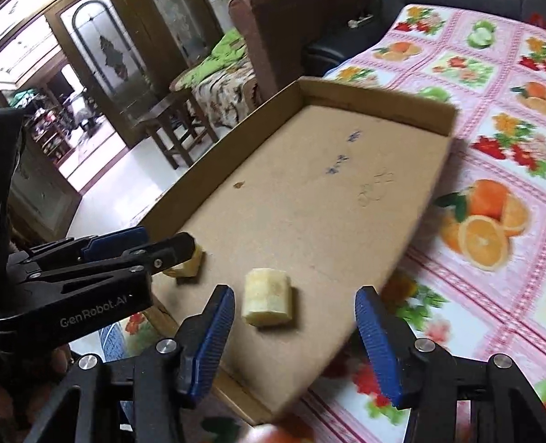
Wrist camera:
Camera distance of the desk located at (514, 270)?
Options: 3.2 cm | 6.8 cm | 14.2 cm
14.2 cm
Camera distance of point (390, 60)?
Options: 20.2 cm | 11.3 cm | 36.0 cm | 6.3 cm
36.0 cm
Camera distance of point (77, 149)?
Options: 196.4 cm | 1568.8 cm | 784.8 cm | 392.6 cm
392.6 cm
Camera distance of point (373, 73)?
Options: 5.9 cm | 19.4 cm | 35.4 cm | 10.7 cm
35.4 cm
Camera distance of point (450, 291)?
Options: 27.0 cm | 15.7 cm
15.7 cm
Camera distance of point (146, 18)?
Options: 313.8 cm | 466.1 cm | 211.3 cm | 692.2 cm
211.3 cm
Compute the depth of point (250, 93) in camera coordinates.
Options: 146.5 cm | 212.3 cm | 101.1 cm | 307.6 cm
146.5 cm
